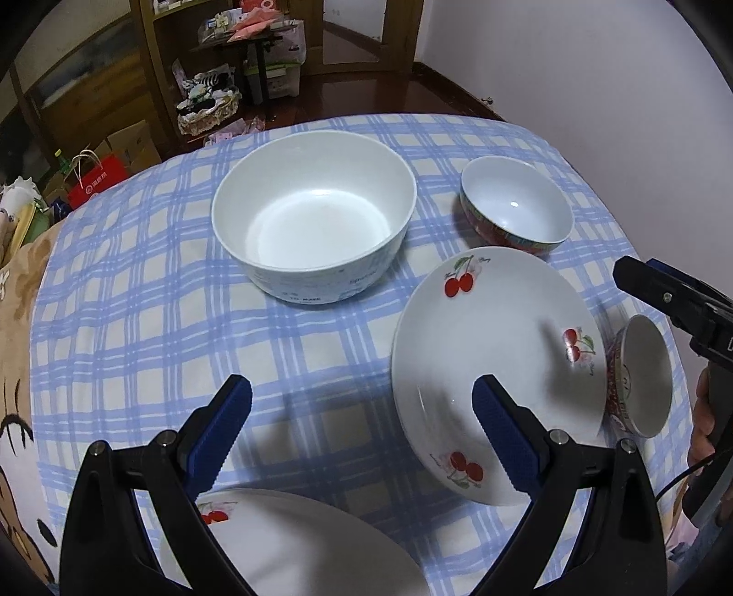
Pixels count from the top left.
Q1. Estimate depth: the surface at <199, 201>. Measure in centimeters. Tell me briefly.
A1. From the viewpoint of this photo, the surface at <199, 201> is 24.6 cm away.

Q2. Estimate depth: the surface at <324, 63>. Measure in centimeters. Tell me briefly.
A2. From the viewpoint of this photo, the surface at <324, 63> is 136.1 cm away.

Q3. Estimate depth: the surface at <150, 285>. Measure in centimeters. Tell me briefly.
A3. From the viewpoint of this photo, the surface at <150, 285> is 20.8 cm away.

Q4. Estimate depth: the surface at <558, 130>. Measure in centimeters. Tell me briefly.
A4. From the viewpoint of this photo, the surface at <558, 130> is 83.7 cm away.

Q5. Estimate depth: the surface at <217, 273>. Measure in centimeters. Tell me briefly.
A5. From the viewpoint of this photo, the surface at <217, 273> is 21.2 cm away.

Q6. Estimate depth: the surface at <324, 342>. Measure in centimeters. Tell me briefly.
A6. From the viewpoint of this photo, the surface at <324, 342> is 19.3 cm away.

